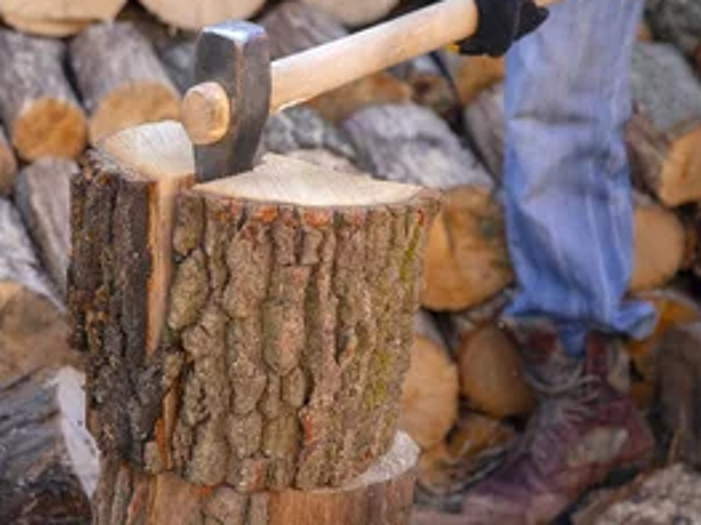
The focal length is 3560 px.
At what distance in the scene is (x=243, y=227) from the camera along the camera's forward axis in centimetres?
421

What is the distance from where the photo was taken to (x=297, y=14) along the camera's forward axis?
26.4ft

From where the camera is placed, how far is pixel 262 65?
177 inches

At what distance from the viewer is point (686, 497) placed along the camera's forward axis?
7.36 meters

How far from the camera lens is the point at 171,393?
435 cm

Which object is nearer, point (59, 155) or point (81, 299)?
point (81, 299)

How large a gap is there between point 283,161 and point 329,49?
0.79ft

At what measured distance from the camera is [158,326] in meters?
4.33

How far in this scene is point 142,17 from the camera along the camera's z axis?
26.9 ft

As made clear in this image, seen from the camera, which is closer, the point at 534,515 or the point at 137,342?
the point at 137,342

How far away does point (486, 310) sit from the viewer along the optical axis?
7.69 m

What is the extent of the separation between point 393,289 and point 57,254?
106 inches

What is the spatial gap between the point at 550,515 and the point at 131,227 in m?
3.08

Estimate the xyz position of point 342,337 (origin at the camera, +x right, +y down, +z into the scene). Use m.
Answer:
(-0.01, 0.09, 4.33)

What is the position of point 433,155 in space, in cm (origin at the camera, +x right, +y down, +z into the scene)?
(18, -23, 765)

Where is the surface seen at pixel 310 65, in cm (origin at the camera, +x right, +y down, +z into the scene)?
(-5, -27, 480)

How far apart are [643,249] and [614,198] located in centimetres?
65

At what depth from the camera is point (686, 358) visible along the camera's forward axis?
7.50m

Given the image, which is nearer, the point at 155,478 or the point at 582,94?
the point at 155,478

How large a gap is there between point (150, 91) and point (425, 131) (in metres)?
0.67

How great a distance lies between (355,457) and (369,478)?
7cm
